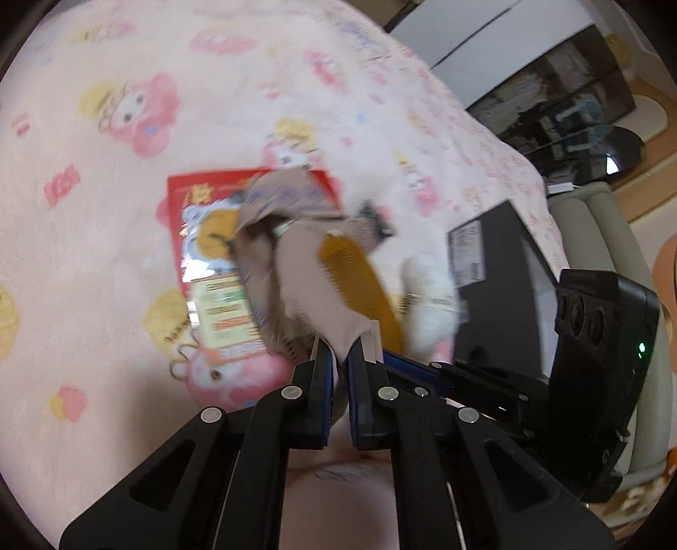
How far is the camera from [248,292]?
5.93 inches

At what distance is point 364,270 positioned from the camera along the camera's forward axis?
0.18 m

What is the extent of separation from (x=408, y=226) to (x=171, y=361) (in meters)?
0.26

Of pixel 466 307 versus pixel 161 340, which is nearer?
pixel 161 340

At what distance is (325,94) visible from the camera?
26.8cm

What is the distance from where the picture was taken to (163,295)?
0.12 metres

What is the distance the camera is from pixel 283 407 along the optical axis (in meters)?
0.07

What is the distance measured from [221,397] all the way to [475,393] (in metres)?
0.15

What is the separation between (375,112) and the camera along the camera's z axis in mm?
337

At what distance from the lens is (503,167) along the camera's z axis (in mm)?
822

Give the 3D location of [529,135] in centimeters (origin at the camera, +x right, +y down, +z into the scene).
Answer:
(149.9, -109.1, 137.6)

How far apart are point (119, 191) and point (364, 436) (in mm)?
186

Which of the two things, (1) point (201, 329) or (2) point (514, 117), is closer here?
(1) point (201, 329)

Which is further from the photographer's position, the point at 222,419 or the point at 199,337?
the point at 199,337

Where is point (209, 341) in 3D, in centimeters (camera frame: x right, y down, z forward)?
(-7.2, 3.7, 13.2)

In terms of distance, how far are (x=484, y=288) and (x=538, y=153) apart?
211.5 centimetres

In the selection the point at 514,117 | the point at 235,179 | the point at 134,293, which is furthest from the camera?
the point at 514,117

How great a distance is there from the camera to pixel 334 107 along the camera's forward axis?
272 mm

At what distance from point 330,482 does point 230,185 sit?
217mm

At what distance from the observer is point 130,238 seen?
0.390 feet

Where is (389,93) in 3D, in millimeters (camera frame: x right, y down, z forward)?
(103, -359, 413)

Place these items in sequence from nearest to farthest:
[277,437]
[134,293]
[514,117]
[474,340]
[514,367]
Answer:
1. [277,437]
2. [134,293]
3. [514,367]
4. [474,340]
5. [514,117]

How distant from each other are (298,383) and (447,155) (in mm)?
518
